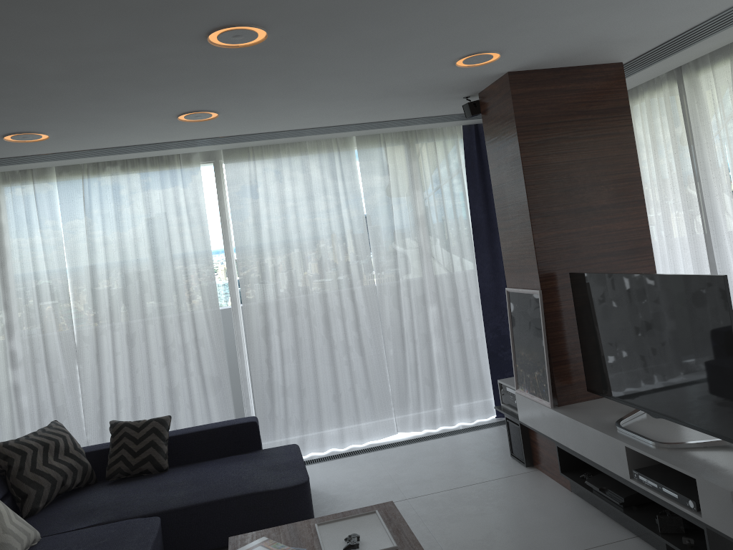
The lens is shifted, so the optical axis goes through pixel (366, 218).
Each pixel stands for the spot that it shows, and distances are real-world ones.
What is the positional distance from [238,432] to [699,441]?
2927 millimetres

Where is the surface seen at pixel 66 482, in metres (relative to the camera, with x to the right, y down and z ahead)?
(-1.86, 1.64, 3.93)

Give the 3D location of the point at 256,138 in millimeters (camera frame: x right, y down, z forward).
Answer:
(-840, -611, 4835)

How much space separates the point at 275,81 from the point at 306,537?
7.40ft

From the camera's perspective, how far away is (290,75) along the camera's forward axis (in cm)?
333

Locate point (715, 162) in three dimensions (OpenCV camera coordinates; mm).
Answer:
(2392, -381, 4334)

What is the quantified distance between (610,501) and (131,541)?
2447 mm

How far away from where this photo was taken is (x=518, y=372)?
13.8 ft

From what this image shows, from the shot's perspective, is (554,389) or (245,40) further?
(554,389)

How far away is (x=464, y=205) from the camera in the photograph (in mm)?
5518

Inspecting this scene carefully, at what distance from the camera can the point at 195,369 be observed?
5075 mm

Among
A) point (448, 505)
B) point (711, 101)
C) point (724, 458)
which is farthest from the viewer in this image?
point (711, 101)

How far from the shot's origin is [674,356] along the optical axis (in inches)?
115

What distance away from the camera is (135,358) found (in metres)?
4.96

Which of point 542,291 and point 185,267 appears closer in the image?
point 542,291

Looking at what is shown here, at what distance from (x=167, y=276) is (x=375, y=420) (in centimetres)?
207

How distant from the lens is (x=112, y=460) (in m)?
4.13

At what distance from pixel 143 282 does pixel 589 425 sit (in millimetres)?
3445

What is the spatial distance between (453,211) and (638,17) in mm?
2610

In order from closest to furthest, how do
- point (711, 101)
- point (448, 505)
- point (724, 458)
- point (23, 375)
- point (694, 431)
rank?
point (724, 458) < point (694, 431) < point (448, 505) < point (711, 101) < point (23, 375)

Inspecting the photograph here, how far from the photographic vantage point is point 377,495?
412 cm

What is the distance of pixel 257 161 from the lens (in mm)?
5253

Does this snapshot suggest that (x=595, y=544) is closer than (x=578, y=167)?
Yes
